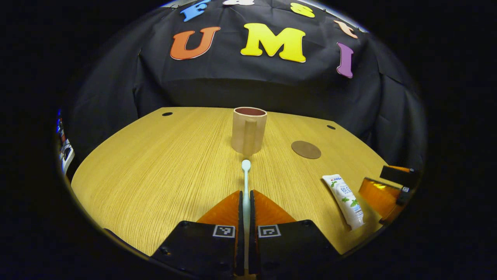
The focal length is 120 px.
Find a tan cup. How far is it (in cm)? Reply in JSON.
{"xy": [249, 117], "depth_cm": 22.5}
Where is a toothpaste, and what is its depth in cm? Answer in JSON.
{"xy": [334, 182], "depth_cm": 18.6}
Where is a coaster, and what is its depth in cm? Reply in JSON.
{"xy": [306, 150], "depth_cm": 31.1}
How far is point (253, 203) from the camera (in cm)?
11.4
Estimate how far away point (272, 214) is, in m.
0.09
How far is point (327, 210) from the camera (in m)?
0.15
